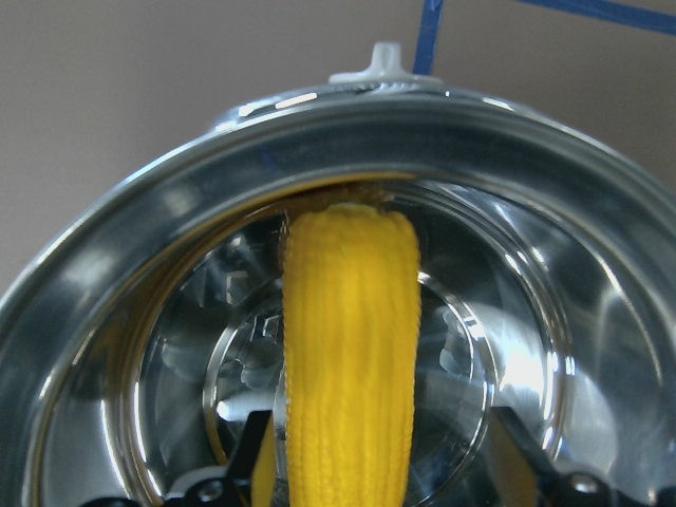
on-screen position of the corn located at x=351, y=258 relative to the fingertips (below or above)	above
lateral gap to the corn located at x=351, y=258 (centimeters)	0.9 left
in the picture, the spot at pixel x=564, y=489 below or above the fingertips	below
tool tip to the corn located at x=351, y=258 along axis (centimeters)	0.7
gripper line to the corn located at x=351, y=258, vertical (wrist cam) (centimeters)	5.6 up
